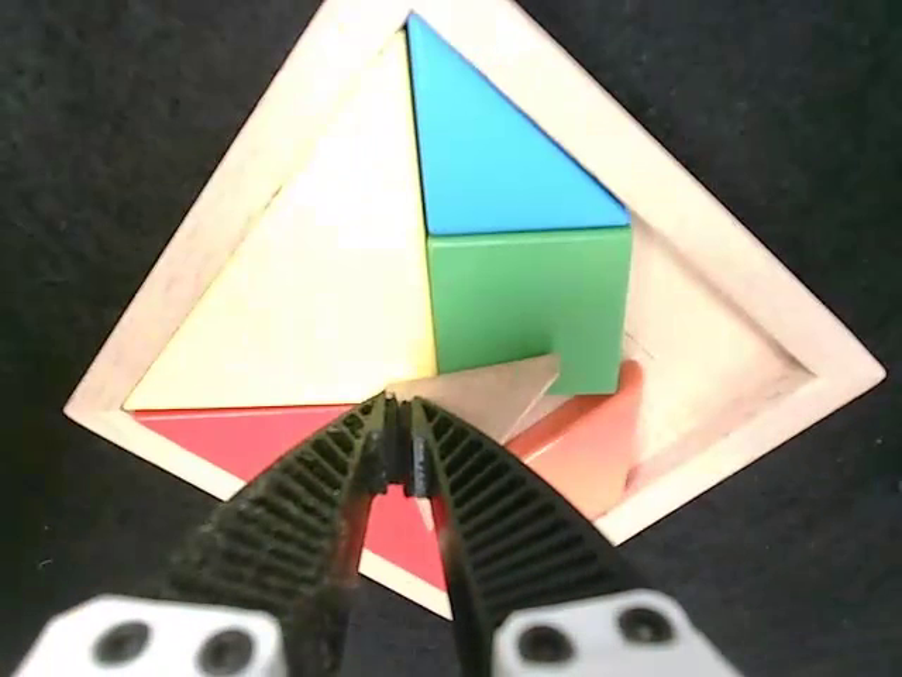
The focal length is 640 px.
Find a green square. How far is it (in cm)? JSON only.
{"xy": [529, 302], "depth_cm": 12.4}
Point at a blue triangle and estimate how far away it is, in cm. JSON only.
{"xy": [493, 141], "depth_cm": 10.8}
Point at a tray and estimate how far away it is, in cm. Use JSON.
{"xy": [233, 212], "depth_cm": 11.8}
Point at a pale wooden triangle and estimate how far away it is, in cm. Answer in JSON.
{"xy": [486, 385], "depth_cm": 12.7}
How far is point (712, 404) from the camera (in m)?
0.141
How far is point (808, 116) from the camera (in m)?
0.108
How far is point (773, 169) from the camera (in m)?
0.114
